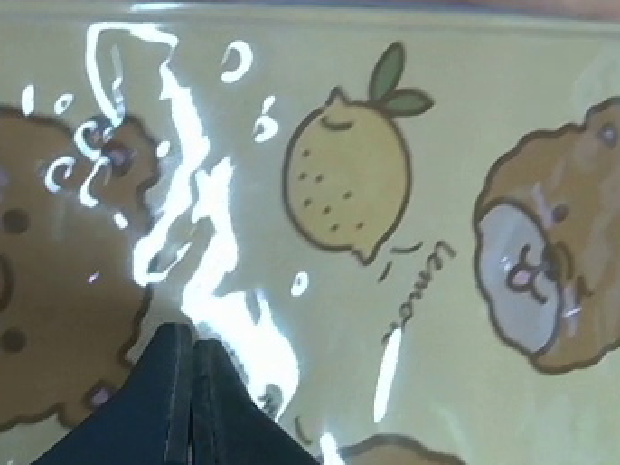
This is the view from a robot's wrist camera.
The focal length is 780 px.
Work out whether the spot at <13, 256> or the spot at <593, 312> is the more distant one.
The spot at <593, 312>
